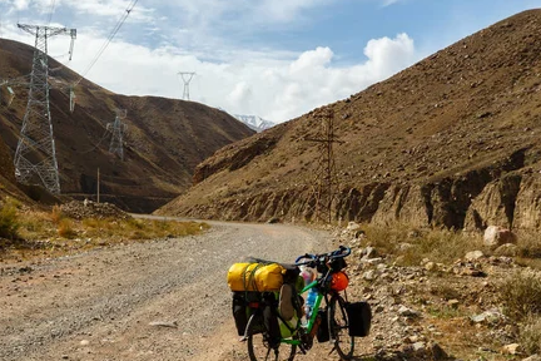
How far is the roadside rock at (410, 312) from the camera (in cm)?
789.1
